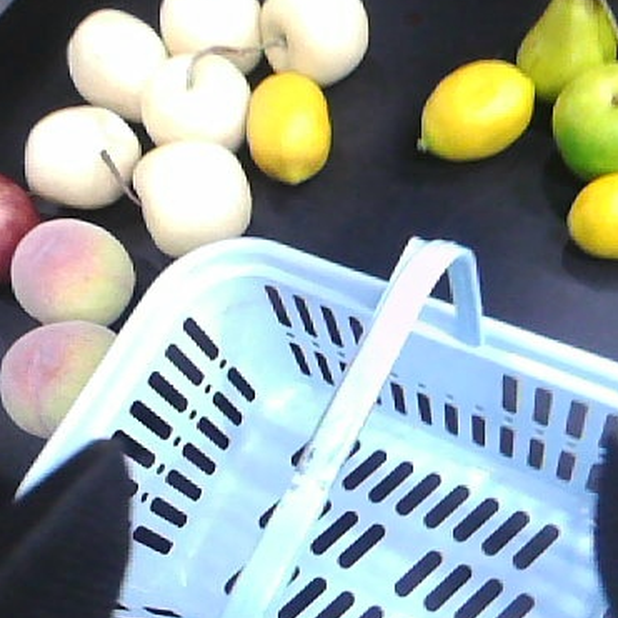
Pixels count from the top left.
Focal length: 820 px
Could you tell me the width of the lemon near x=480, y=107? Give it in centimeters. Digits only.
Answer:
7.5
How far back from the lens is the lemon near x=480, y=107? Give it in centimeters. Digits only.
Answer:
56.4
